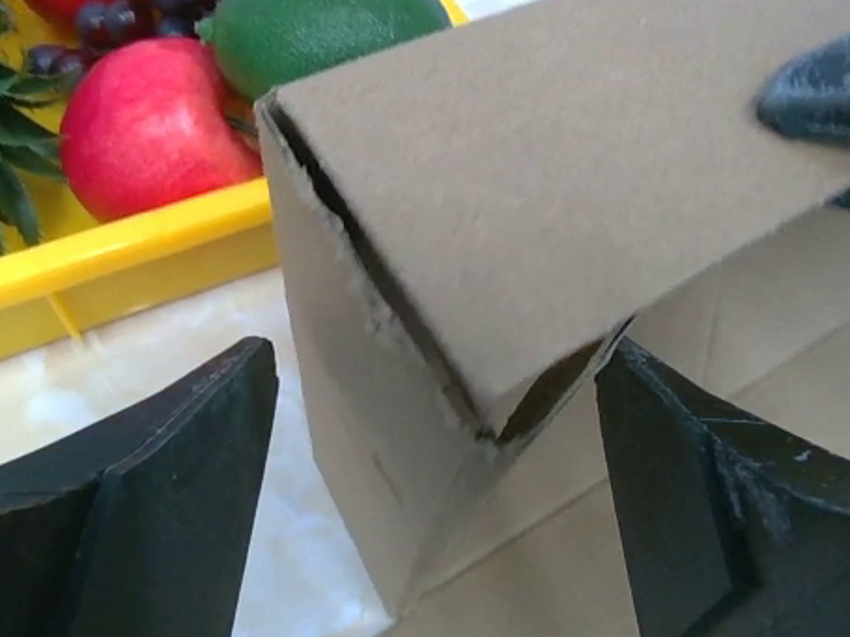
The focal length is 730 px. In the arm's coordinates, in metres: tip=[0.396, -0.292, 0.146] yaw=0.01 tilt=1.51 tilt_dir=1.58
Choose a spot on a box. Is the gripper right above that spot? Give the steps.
Box: pixel (574, 163)
Spot straight below the gripper: (432, 352)
Error right in the picture ≈ 0.014 m
Error up in the picture ≈ -0.003 m
Picture right, in the arm's axes = (cos(yaw), sin(yaw)) = (cos(0.01), sin(0.01)) = (1.000, 0.010)
Picture up, in the arm's axes = (-sin(yaw), cos(yaw)) = (-0.010, 1.000)
Move = error right × picture right + error up × picture up = 0.014 × (1.000, 0.010) + (-0.003) × (-0.010, 1.000) = (0.014, -0.003) m
New position = tip + move = (0.396, -0.292) + (0.014, -0.003) = (0.410, -0.295) m
Distance to move = √(0.014² + (-0.003)²) = 0.014 m
Lined up (within 0.02 m)? 0.014 < 0.02, so yes
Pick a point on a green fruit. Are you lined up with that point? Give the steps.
Green fruit: pixel (303, 15)
Spot straight below the gripper: (432, 352)
Error right in the picture ≈ -0.041 m
Error up in the picture ≈ 0.125 m
Picture right, in the arm's axes = (cos(yaw), sin(yaw)) = (cos(0.01), sin(0.01)) = (1.000, 0.010)
Picture up, in the arm's axes = (-sin(yaw), cos(yaw)) = (-0.010, 1.000)
Move = error right × picture right + error up × picture up = -0.041 × (1.000, 0.010) + 0.125 × (-0.010, 1.000) = (-0.042, 0.125) m
New position = tip + move = (0.396, -0.292) + (-0.042, 0.125) = (0.354, -0.167) m
Distance to move = √((-0.042)² + 0.125²) = 0.132 m
Lined up (within 0.02 m)? 0.132 ≥ 0.02, so no
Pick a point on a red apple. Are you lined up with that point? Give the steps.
Red apple: pixel (150, 141)
Spot straight below the gripper: (432, 352)
Error right in the picture ≈ -0.091 m
Error up in the picture ≈ 0.102 m
Picture right, in the arm's axes = (cos(yaw), sin(yaw)) = (cos(0.01), sin(0.01)) = (1.000, 0.010)
Picture up, in the arm's axes = (-sin(yaw), cos(yaw)) = (-0.010, 1.000)
Move = error right × picture right + error up × picture up = -0.091 × (1.000, 0.010) + 0.102 × (-0.010, 1.000) = (-0.092, 0.101) m
New position = tip + move = (0.396, -0.292) + (-0.092, 0.101) = (0.304, -0.191) m
Distance to move = √((-0.092)² + 0.101²) = 0.137 m
Lined up (within 0.02 m)? 0.137 ≥ 0.02, so no
